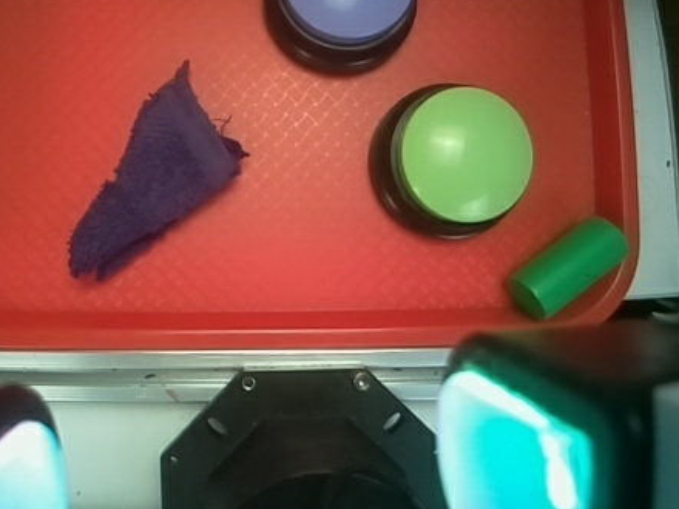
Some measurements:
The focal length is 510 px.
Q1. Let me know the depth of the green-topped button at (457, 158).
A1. 0.271 m.

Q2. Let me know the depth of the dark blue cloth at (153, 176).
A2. 0.271 m.

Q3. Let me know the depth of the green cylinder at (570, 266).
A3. 0.299 m.

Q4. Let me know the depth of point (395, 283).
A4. 0.301 m.

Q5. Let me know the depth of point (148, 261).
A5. 0.277 m.

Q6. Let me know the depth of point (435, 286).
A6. 0.306 m.

